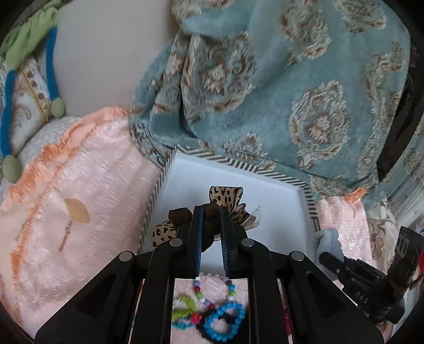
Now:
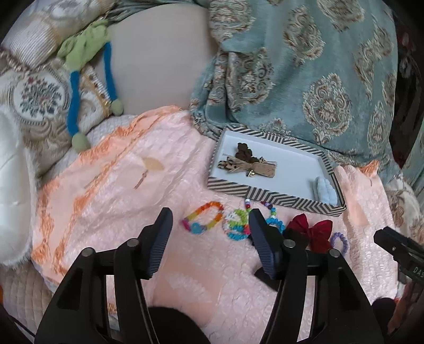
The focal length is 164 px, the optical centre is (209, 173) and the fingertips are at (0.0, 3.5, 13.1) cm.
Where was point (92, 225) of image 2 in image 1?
[30, 300]
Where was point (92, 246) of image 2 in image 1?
out of view
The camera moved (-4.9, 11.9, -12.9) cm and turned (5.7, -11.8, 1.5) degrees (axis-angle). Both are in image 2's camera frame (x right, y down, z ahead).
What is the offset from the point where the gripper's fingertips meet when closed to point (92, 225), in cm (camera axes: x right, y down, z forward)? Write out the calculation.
In image 1: (30, 300)
Lens distortion: too large to triangulate
Depth by eye ≈ 22.9 cm
Right of the camera ≈ -21.1 cm
Down from the camera ≈ 9.3 cm
Offset = (right, down, depth) − fingertips = (-21.1, 9.3, 22.9) − (0.0, 3.5, 13.1) = (-21.1, 5.8, 9.8) cm
Between the fingers? no
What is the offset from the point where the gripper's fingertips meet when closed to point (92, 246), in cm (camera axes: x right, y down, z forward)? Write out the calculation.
In image 1: out of view, so can't triangulate
Depth by eye ≈ 19.5 cm
Right of the camera ≈ -19.1 cm
Down from the camera ≈ 11.9 cm
Offset = (right, down, depth) − fingertips = (-19.1, 11.9, 19.5) − (0.0, 3.5, 13.1) = (-19.1, 8.4, 6.4) cm
Between the fingers? no
